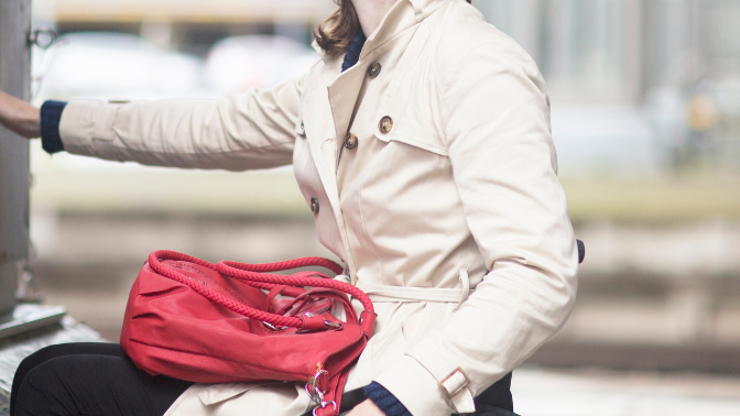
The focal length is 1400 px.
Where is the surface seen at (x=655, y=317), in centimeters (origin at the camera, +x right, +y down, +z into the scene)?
(183, 70, 918)

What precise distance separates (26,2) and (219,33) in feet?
136

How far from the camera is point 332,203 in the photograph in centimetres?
216

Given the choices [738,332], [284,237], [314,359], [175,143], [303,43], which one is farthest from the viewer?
[303,43]

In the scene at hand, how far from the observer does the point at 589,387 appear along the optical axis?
7.25 metres

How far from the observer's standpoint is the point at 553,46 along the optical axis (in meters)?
16.5

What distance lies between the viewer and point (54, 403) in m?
2.13

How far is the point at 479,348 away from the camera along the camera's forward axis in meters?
1.90

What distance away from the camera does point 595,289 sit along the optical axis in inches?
365

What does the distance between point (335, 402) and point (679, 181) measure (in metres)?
13.3

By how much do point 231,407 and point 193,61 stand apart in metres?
32.0

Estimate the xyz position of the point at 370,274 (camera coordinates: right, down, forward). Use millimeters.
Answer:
(1, 102, 2168)

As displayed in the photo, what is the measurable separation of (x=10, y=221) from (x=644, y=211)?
8663mm

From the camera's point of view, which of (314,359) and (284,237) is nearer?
(314,359)

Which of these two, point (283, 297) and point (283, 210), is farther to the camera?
point (283, 210)

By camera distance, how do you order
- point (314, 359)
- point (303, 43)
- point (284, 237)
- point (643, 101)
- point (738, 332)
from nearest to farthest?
point (314, 359) → point (738, 332) → point (284, 237) → point (643, 101) → point (303, 43)

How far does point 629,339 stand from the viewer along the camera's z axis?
9.08 m

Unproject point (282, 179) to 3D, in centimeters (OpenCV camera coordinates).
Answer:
(-98, -31, 1568)

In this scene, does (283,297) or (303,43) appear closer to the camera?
(283,297)

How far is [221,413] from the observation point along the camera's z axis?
208 centimetres

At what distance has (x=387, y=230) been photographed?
2.12 meters

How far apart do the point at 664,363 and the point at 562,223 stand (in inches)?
262

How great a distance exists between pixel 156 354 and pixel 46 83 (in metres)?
22.4
